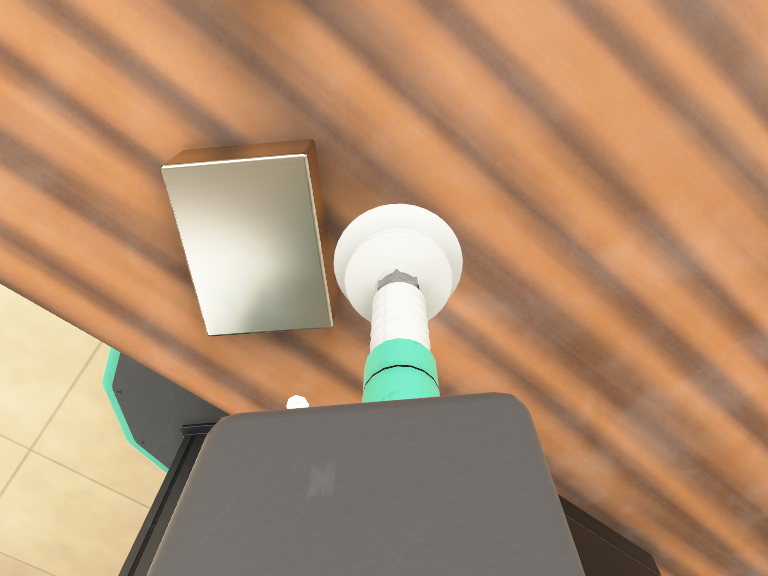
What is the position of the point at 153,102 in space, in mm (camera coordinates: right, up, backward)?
(-108, 87, -256)

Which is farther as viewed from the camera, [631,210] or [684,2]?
[631,210]

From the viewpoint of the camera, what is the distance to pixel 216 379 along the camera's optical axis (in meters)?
0.330

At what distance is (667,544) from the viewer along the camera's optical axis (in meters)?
0.394

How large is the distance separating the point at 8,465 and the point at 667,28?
173.9 cm

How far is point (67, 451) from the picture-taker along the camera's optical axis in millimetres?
1413

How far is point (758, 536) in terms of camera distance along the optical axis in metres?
0.389

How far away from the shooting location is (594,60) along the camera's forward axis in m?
0.245

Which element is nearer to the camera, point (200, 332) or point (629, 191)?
point (629, 191)

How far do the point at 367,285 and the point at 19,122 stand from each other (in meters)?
0.204

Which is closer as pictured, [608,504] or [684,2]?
[684,2]

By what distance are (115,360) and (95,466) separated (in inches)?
25.20

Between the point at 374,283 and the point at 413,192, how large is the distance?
0.364 feet

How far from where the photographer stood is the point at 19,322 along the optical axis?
123.2 cm

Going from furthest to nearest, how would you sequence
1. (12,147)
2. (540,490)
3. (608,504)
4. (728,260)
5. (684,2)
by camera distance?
(608,504)
(728,260)
(12,147)
(684,2)
(540,490)

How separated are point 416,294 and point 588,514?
0.295 meters

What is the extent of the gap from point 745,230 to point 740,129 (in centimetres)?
5.4

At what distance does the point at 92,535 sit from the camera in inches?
61.55

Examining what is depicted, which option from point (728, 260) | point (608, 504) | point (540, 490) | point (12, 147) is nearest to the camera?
point (540, 490)

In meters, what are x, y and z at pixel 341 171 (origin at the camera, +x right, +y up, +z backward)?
(-0.021, 0.058, -0.270)

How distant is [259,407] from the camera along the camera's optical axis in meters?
0.340

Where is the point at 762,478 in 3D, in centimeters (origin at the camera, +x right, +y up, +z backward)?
(25.2, -12.7, -36.2)

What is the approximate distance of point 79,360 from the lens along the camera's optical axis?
4.197ft
